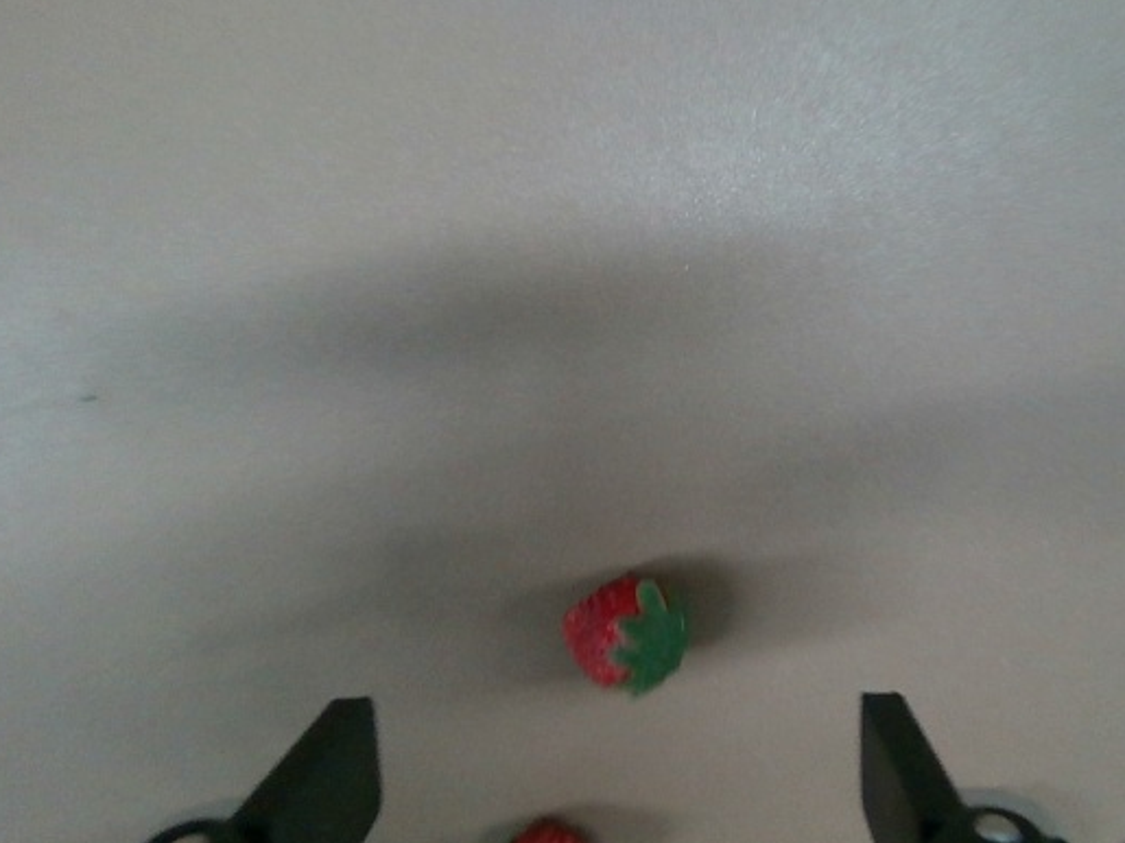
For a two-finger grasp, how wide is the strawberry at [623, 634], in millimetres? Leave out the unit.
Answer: 31
